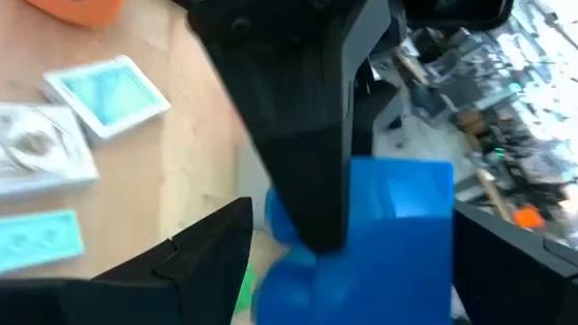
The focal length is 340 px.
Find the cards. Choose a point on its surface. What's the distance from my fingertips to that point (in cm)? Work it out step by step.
Where the fingertips would meet: pixel (341, 208), depth ≈ 10.9 cm
Cards: pixel (105, 92), depth ≈ 30.0 cm
Ahead = object depth - fingertip depth = 30.0 - 10.9 = 19.1 cm
Right of the fingertips ≈ -19.4 cm
Down from the fingertips ≈ -7.1 cm
Total distance = √(ahead² + right² + down²) = √(19.1² + (-19.4)² + (-7.1)²) = 28.1 cm
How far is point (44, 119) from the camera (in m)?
0.247
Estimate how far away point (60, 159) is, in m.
0.243
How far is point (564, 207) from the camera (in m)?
2.733
